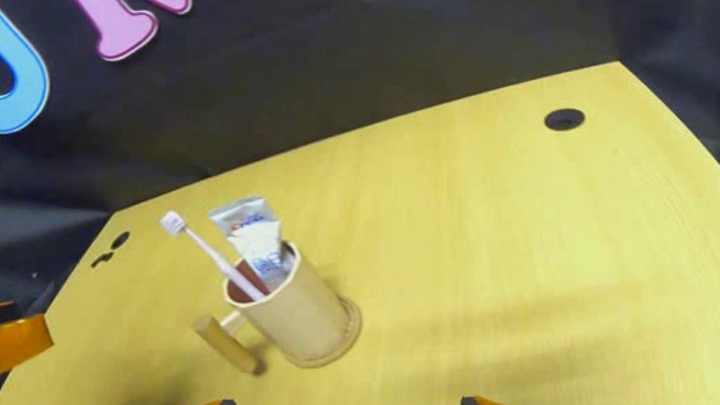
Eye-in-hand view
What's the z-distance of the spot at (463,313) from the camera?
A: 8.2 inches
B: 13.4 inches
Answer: B: 13.4 inches
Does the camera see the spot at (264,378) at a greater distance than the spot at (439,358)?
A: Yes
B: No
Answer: A: Yes
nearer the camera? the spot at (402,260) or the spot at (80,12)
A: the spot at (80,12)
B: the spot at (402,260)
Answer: B: the spot at (402,260)
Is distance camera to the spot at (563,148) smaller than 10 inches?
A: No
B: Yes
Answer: A: No
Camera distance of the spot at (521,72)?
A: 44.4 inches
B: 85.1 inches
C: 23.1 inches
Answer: C: 23.1 inches
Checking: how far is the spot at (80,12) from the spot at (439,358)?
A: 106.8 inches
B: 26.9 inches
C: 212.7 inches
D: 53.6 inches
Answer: B: 26.9 inches
